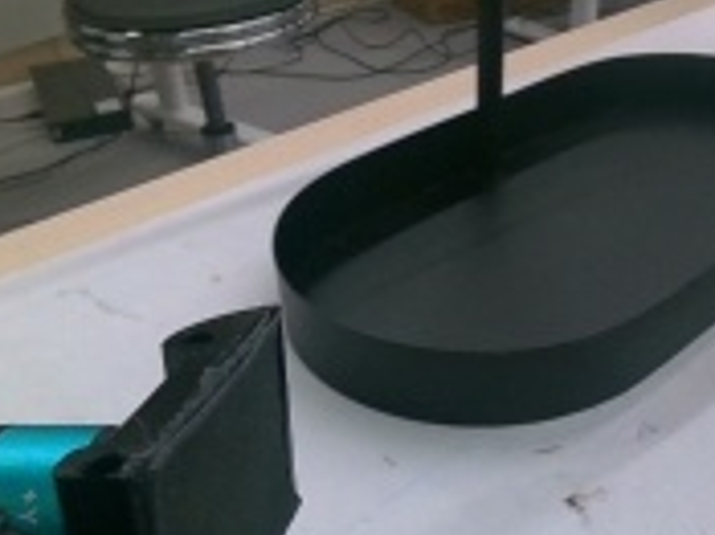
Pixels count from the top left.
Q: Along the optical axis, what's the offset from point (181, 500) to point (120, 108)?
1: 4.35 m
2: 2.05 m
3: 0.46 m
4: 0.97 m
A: 2
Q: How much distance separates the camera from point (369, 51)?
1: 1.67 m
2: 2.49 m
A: 2
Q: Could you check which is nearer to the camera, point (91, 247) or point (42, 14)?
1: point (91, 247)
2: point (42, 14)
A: 1
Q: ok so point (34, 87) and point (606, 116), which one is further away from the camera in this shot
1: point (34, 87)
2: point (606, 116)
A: 1
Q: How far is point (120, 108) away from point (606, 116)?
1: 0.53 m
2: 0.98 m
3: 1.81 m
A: 3
